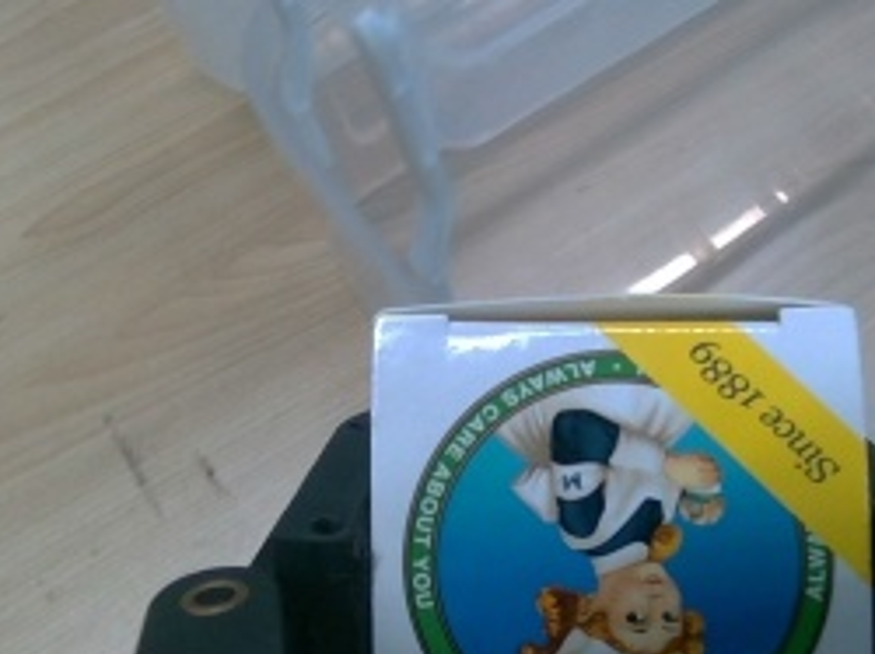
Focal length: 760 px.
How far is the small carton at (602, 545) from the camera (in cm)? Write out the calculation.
True span ≈ 5.0 cm
Edges: (376, 545), (869, 545)
Span in the image = 869 - 376 = 493 px
Depth = focal length · true span / span in the image = 760 · 5.0 / 493 = 7.7 cm
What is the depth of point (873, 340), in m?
0.284
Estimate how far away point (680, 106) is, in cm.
30.9
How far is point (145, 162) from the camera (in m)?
0.287
